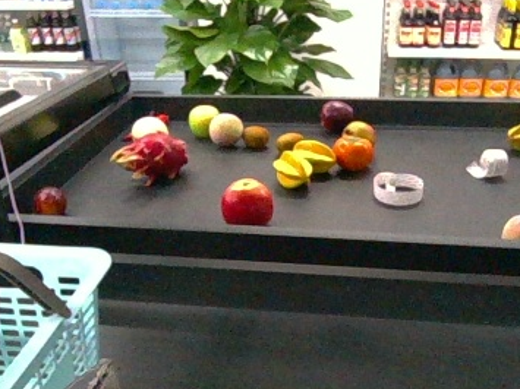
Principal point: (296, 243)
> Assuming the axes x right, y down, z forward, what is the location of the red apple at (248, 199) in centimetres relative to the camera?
(-8.6, -7.9, 103.6)
